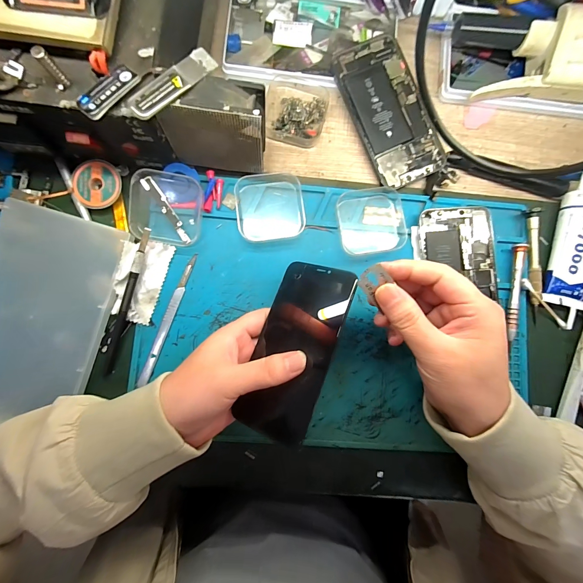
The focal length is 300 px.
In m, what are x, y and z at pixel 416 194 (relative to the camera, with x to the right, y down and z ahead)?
(0.128, -0.100, 0.305)

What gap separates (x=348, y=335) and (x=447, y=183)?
7.44 inches

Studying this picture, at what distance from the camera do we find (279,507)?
33.7 cm

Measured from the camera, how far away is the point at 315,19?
1.038 ft

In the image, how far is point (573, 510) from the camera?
0.200 m

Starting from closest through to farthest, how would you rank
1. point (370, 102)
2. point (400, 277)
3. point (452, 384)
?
point (452, 384) < point (400, 277) < point (370, 102)

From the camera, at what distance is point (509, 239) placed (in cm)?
30.5

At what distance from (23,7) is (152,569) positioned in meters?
0.426

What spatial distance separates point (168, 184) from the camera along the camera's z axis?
277mm

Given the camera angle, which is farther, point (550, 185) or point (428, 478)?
point (550, 185)

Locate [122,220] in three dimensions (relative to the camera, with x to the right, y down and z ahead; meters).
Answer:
(-0.164, -0.069, 0.288)

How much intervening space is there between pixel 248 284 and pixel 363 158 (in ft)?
0.583

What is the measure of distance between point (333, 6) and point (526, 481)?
0.464m

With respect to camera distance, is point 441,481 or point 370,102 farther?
point 370,102

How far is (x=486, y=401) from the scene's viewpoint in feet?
0.632

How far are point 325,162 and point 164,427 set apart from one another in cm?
27.7

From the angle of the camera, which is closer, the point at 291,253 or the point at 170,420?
the point at 170,420

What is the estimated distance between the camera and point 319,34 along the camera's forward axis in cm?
31.9

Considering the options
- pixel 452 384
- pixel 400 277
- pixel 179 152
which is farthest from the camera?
pixel 179 152

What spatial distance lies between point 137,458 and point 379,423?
0.668ft

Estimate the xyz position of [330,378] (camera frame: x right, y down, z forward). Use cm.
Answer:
(3.7, 8.3, 28.4)

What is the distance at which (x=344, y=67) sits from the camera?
297 millimetres

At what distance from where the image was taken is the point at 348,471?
279mm
